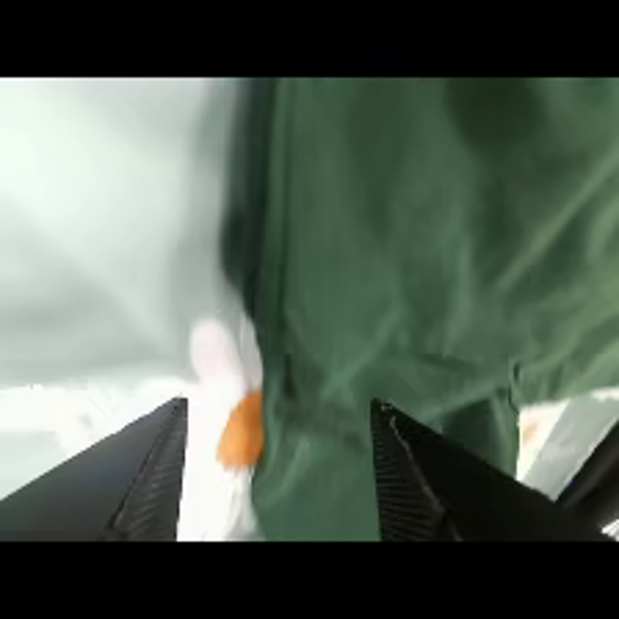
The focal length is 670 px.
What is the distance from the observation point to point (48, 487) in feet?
0.254

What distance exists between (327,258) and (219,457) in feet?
0.238

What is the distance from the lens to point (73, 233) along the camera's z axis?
0.133 metres

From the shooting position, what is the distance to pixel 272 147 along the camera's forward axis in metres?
0.156

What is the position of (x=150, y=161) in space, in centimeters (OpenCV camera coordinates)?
(-2.8, -3.3, 13.6)

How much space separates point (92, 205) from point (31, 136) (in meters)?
0.019

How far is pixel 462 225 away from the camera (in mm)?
242

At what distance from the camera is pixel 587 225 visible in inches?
12.75

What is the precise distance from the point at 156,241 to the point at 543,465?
50.2cm

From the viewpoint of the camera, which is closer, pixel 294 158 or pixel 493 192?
pixel 294 158

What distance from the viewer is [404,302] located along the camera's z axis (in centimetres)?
24.4

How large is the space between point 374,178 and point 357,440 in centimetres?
12.2

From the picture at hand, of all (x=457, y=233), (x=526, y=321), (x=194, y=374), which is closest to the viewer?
(x=194, y=374)

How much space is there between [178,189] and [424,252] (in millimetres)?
114

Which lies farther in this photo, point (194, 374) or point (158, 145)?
point (194, 374)

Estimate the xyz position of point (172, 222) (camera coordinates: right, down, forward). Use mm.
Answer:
(-26, -22, 148)

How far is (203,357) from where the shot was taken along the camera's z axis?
0.181m

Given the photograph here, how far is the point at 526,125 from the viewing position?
0.235 m

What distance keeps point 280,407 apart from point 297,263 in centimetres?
5.6

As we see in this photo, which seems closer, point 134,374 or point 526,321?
point 134,374

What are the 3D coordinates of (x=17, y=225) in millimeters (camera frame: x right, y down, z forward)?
(-51, -18, 125)

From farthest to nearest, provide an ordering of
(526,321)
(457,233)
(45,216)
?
(526,321)
(457,233)
(45,216)

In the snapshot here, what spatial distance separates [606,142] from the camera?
0.287 m
